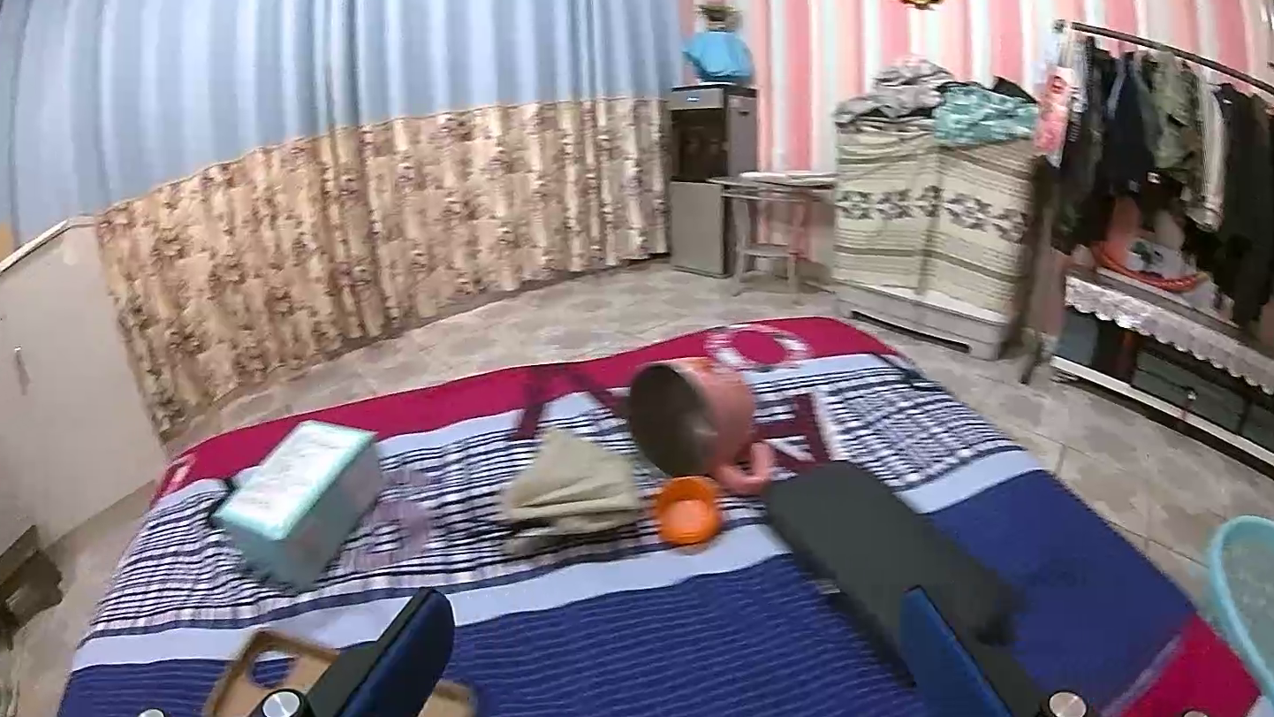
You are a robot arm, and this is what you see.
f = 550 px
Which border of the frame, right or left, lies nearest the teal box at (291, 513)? left
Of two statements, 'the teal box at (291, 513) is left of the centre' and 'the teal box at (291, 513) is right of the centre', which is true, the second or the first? the first
